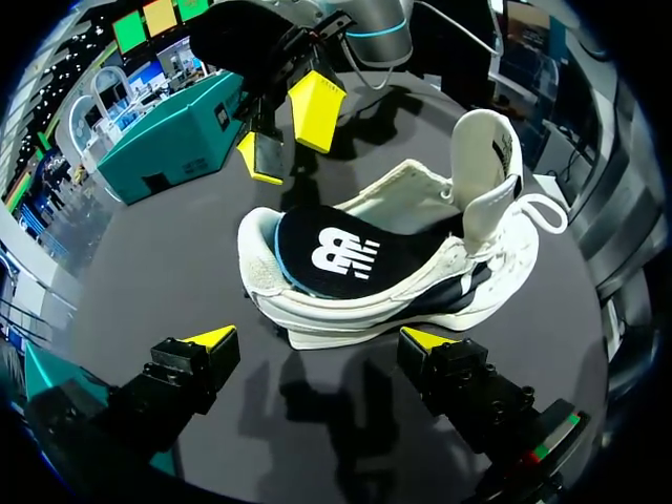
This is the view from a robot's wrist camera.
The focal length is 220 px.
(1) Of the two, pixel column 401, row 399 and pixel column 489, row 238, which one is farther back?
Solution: Pixel column 401, row 399.
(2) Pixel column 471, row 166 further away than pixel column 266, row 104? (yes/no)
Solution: No.
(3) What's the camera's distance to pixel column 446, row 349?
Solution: 7.0 cm.
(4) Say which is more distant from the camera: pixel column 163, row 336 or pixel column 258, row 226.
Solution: Pixel column 163, row 336.
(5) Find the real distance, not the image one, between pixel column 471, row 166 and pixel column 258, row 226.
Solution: 12.6 cm.
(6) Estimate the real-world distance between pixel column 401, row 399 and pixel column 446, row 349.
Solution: 12.2 cm.
